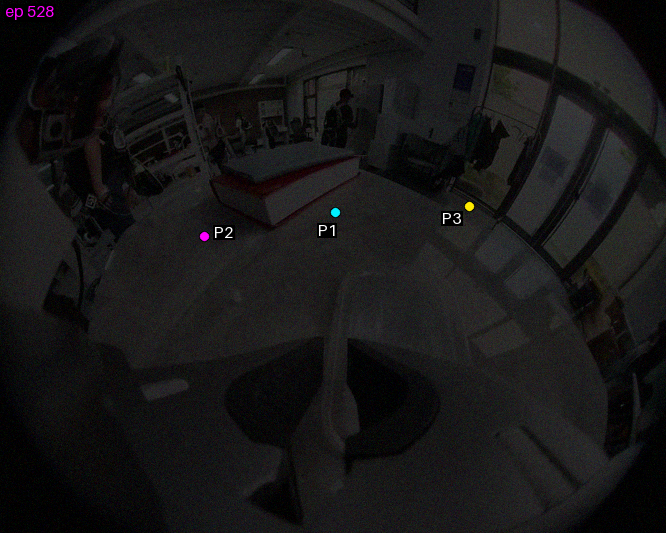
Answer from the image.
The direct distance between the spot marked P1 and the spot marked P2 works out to 207mm.
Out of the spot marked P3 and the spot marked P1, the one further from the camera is the spot marked P3.
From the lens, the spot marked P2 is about 194mm away.
